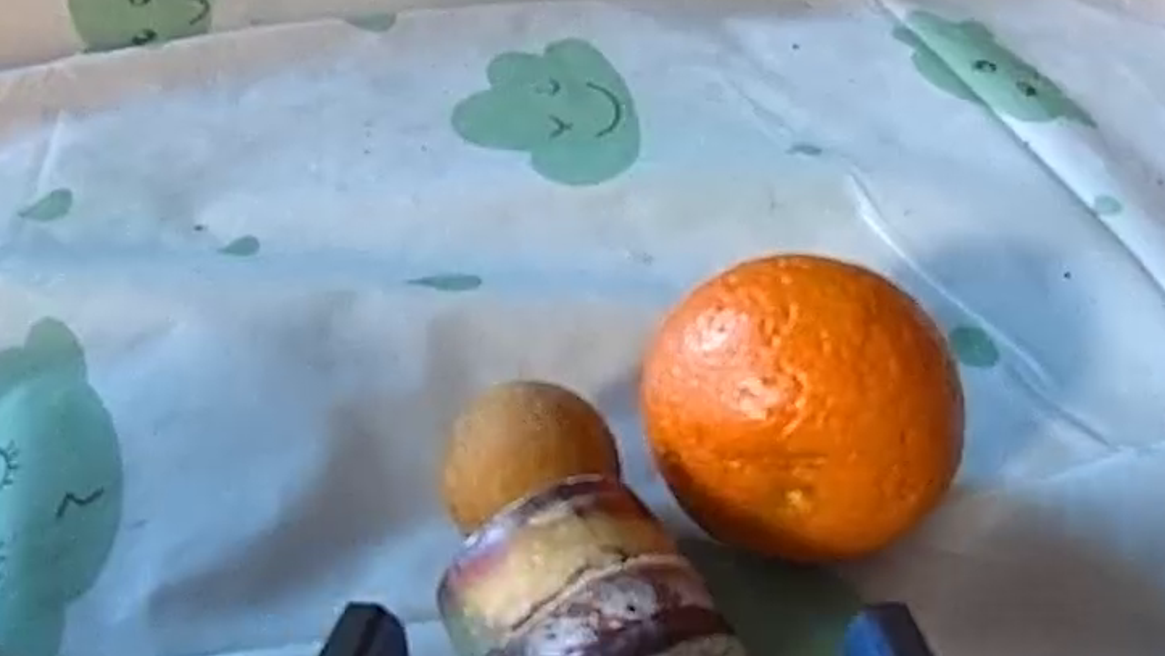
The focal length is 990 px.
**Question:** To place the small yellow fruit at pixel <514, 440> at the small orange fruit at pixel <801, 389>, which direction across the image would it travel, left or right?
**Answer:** right

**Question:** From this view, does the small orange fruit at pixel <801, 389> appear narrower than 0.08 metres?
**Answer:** yes

